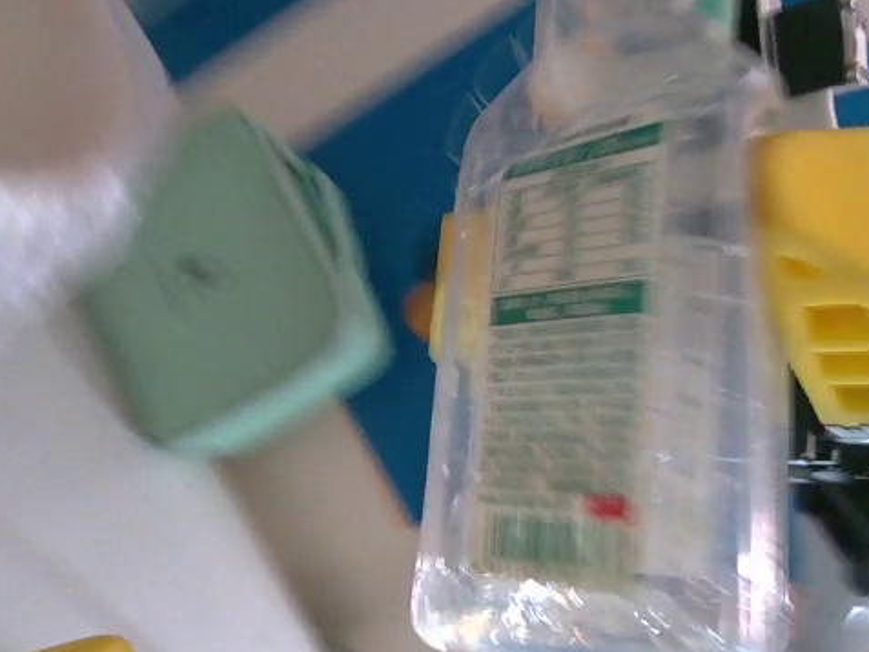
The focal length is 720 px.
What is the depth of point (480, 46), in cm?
70.3
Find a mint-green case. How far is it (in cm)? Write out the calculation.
Position in the image: (239, 319)
Edges: (97, 338), (352, 229)
Apparent size = √((352 - 97)² + (338 - 229)²) = 277 px
True size ≈ 25.1 cm
Distance from the camera = focal length · true size / apparent size = 720 · 25.1 / 277 = 65.2 cm
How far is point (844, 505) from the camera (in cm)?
29.0
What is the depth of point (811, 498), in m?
0.320
